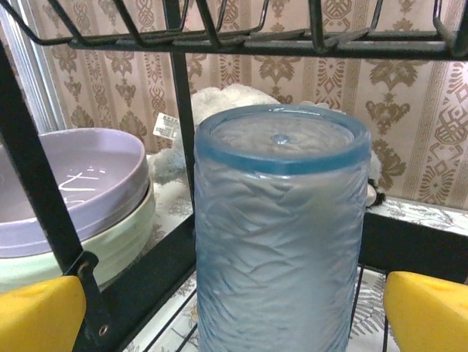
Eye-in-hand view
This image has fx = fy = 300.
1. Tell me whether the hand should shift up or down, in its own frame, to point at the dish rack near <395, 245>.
down
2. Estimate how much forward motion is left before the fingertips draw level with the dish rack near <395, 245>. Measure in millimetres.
107 millimetres
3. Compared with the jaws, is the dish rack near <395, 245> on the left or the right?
right
